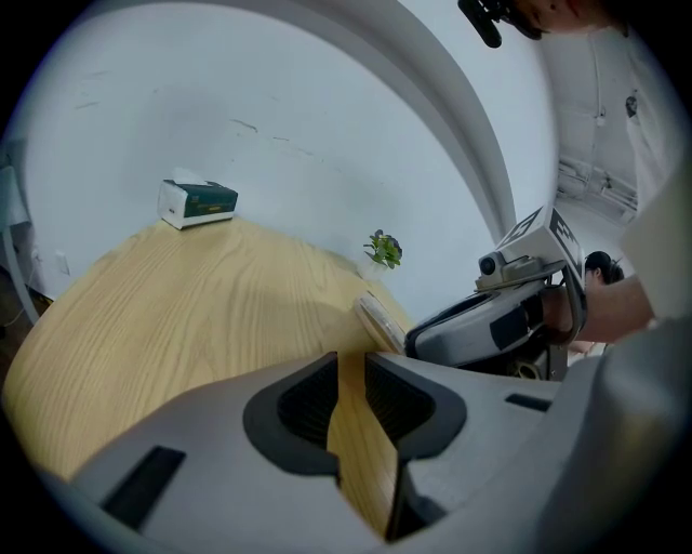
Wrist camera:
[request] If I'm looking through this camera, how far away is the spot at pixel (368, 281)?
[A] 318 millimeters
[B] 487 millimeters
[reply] B
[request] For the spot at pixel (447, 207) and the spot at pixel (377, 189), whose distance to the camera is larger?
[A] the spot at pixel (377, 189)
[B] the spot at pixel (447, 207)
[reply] B
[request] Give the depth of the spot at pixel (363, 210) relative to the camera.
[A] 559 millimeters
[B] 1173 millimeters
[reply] A
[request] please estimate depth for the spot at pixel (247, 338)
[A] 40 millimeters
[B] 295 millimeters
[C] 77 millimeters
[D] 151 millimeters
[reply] D
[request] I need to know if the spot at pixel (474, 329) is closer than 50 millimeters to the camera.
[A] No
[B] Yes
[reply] A
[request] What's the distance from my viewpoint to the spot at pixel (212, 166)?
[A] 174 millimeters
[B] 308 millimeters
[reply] B
